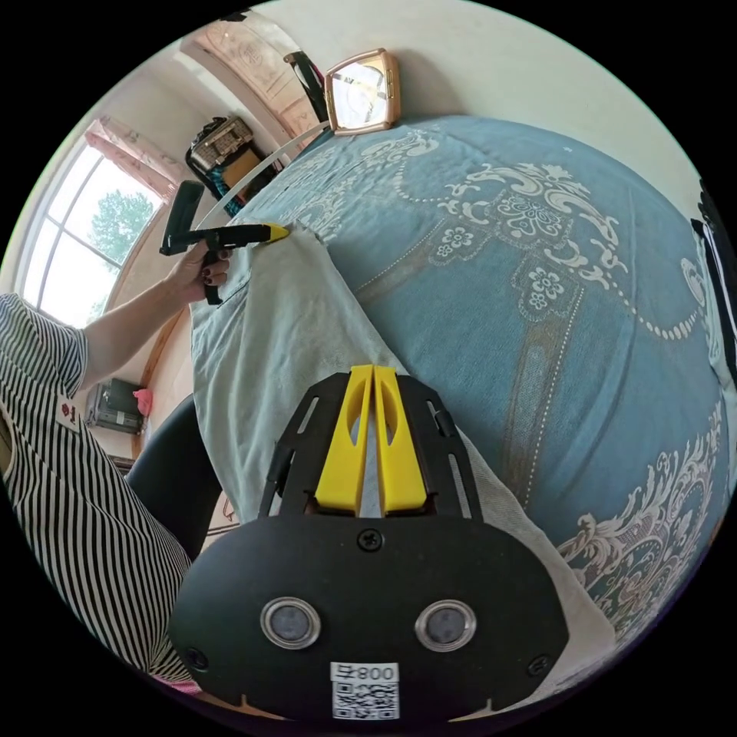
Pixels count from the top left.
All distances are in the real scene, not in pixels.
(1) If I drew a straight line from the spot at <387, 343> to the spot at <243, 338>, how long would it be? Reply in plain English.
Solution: Just about 202 millimetres.
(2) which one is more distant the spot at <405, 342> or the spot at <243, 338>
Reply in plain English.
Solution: That's the spot at <243, 338>.
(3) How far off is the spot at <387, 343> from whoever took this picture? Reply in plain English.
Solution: The camera is 215 millimetres from the spot at <387, 343>.
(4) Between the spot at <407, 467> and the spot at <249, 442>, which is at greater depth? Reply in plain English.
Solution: The spot at <249, 442>.
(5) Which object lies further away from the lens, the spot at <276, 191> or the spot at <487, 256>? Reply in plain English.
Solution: My answer is the spot at <276, 191>.
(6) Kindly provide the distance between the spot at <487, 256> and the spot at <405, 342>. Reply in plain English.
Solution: The distance is about 139 millimetres.
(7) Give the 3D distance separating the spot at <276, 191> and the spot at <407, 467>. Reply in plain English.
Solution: Roughly 922 millimetres in a straight line.
